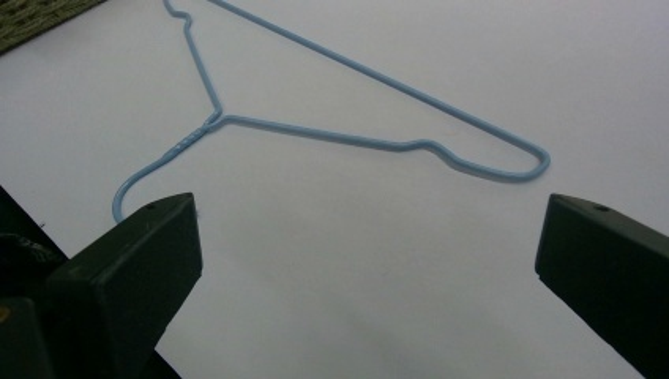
The z-distance from the camera to the spot at pixel column 595, row 105 is 0.232 meters.
In the real scene, the spot at pixel column 483, row 239 and the spot at pixel column 62, row 157 are separated by 0.290 meters, point to point.
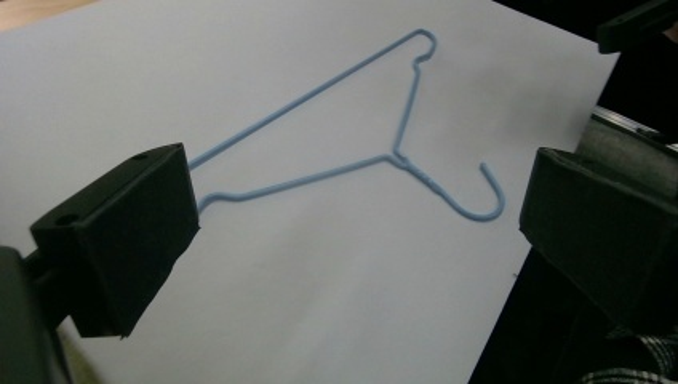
The z-distance from the camera to the spot at pixel column 187, row 364 is 0.190 meters.
In the real scene, the spot at pixel column 304, row 77 and the spot at pixel column 187, row 364 are separated by 0.269 meters, point to point.
